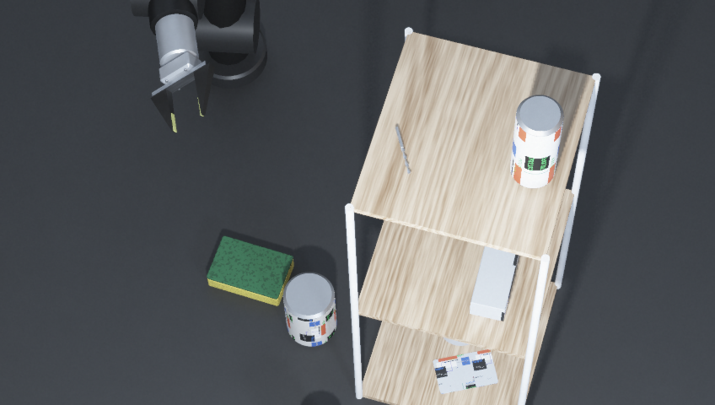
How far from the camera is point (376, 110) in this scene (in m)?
2.939

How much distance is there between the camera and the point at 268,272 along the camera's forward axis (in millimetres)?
2783

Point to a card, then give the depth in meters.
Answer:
[465,371], 2.729 meters

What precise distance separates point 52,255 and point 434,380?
611 mm

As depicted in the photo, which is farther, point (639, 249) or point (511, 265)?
point (639, 249)

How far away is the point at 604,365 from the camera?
8.989ft

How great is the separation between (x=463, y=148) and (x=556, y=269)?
64.5 centimetres

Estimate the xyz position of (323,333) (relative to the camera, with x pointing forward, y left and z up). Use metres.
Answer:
(2.727, 0.050, -0.191)

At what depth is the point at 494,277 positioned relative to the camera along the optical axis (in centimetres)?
242.6

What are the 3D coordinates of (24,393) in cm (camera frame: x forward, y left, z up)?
(273.8, 48.6, -27.9)

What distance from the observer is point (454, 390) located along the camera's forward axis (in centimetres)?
271.7

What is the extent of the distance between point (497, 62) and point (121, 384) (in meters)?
0.826

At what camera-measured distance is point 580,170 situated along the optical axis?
2.458 metres

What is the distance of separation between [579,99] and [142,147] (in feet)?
2.975

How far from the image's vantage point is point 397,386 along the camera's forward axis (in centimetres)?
272.2

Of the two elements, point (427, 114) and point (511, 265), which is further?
point (511, 265)

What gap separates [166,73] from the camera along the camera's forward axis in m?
2.601

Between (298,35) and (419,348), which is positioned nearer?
(419,348)
